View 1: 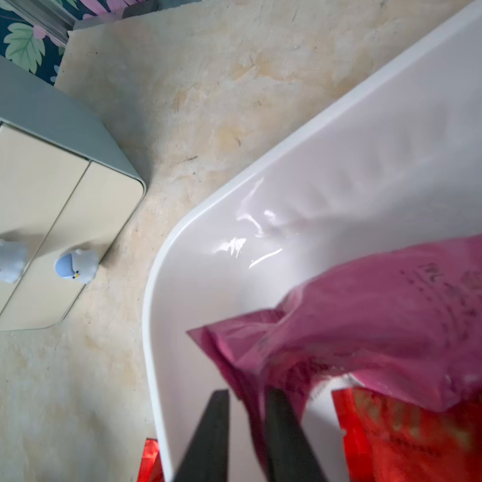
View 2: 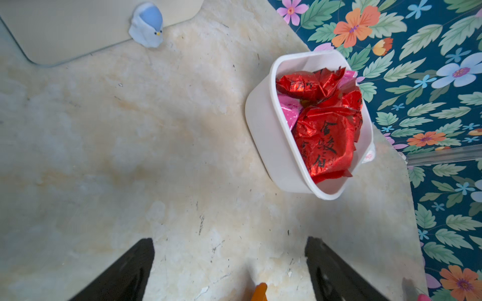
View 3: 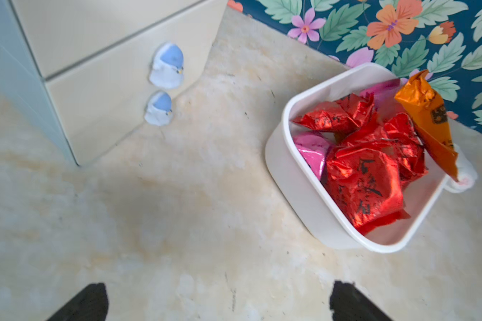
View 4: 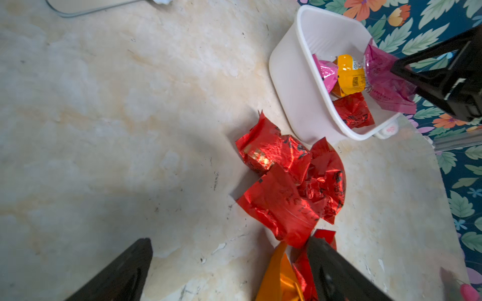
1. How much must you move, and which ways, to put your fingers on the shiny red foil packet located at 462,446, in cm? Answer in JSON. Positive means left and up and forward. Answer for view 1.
{"left_cm": -7.6, "up_cm": -1.3, "forward_cm": -0.3}
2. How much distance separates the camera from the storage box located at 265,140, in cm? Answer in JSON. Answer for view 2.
{"answer_cm": 20.1}
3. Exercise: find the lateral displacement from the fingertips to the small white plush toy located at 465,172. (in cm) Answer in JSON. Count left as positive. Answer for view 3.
{"left_cm": -34.2}
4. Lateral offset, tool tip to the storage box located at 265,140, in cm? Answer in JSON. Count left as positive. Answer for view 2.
{"left_cm": -3.8}
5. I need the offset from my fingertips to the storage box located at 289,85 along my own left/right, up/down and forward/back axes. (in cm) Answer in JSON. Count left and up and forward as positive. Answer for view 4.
{"left_cm": -7.0, "up_cm": 6.1, "forward_cm": 16.2}
